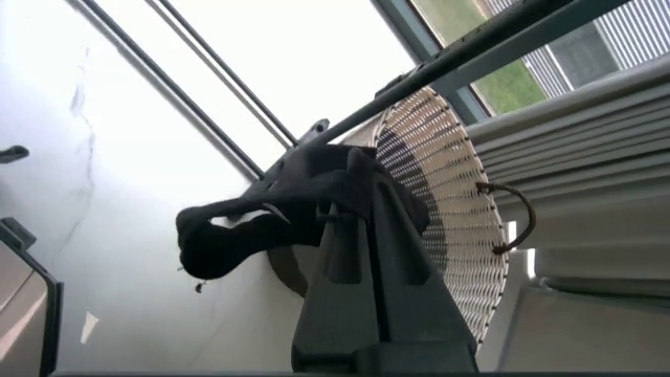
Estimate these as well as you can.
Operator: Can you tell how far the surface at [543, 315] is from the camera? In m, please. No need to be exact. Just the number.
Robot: 1.31
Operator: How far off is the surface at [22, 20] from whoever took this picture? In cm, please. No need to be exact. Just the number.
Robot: 71
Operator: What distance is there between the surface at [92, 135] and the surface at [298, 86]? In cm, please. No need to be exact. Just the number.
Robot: 55
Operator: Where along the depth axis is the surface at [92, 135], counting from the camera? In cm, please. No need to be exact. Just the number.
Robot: 74
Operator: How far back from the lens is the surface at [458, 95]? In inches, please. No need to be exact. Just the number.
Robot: 51
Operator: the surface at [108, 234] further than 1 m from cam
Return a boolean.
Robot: false
